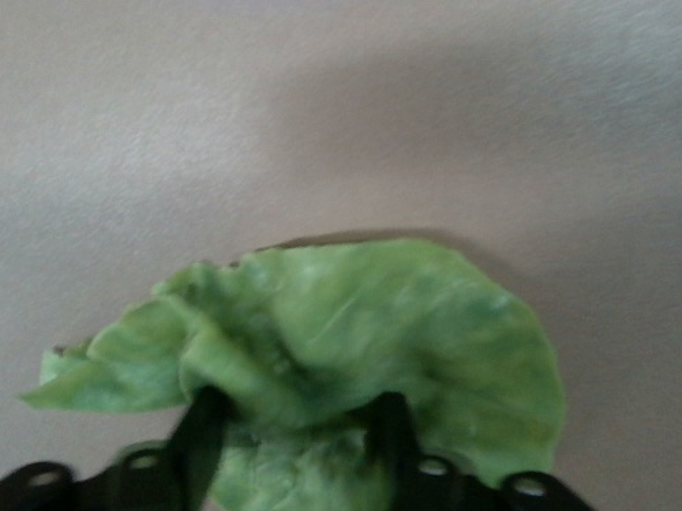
The spot at pixel 214,470 from the spot at pixel 10,102, distance? Give it in meters.
0.116m.

the camera and the lettuce located at 343,338 more than 0.2m apart? True or false?
False.

what depth is the spot at pixel 666,187 at
Give it in meters.
0.135m.

the camera and the spot at pixel 10,102 more than 0.11m apart? True or false?
True.

